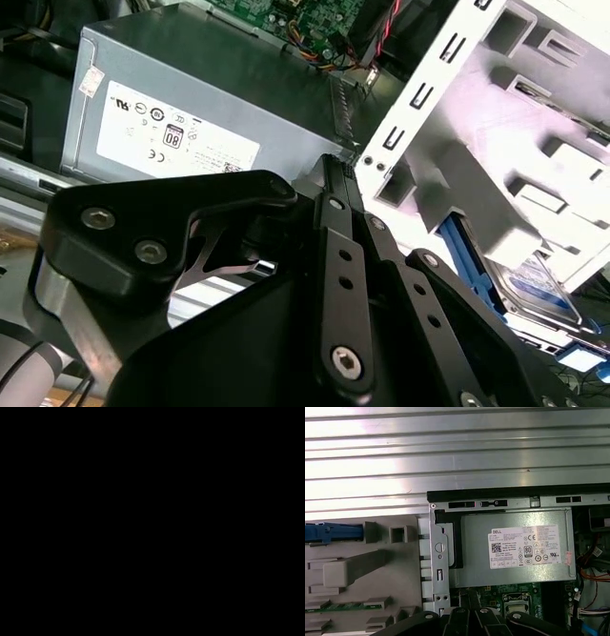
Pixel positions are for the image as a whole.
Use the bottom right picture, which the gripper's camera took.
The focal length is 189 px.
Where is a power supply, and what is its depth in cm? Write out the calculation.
Position in the image: (514, 549)
Endpoints: (508, 511), (513, 584)
Size in the image = √((513 − 508)² + (584 − 511)²) = 73 px
Actual size ≈ 7.7 cm
Depth = focal length × actual size / size in the image = 189 × 7.7 / 73 = 19.9 cm
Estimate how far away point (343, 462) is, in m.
0.36
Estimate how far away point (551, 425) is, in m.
0.37
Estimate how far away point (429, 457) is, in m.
0.36
